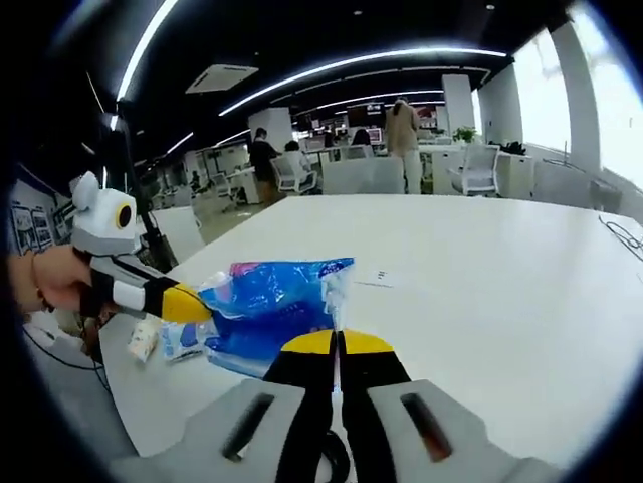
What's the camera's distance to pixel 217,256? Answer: 67.3 cm
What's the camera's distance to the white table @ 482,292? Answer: 32.6 cm
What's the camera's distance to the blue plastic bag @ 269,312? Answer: 14.4 cm
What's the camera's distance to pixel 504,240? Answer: 44.6 cm
